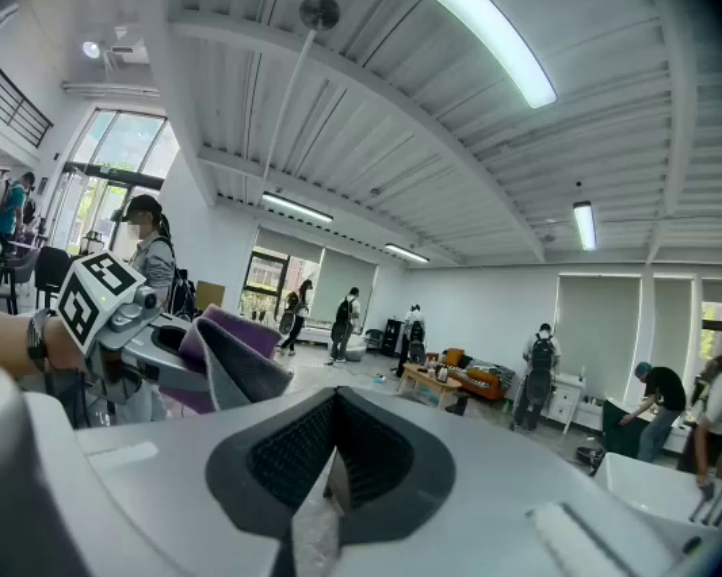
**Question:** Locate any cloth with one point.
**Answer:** 232,352

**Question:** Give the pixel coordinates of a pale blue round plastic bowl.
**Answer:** No pale blue round plastic bowl in view.

